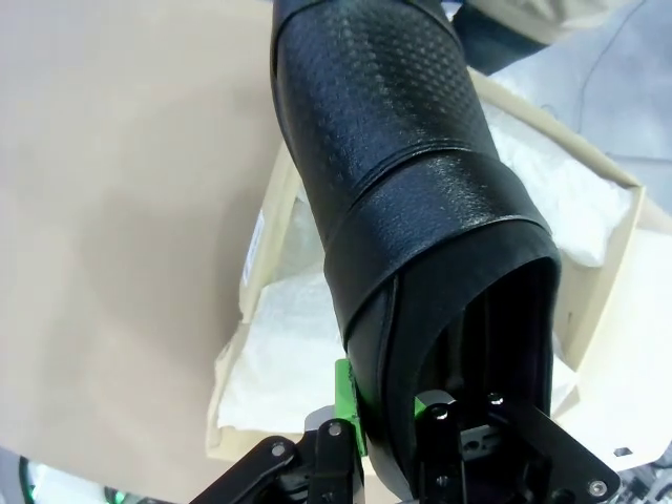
The distance between the camera and pixel x=489, y=222 comes out to 9.0 cm.
The distance between the camera and pixel x=214, y=42 comes out to 27.9 cm.
The distance between the camera and pixel x=393, y=130 comes out to 10.2 cm.
The distance between the camera and pixel x=288, y=252 comes out to 24.6 cm.
The distance between the camera and pixel x=446, y=215 comes out to 9.1 cm.
The distance between the camera and pixel x=58, y=380 comes out to 33.7 cm.
Measured point to point, pixel x=446, y=215 and pixel x=214, y=42 are 30.1 cm apart.
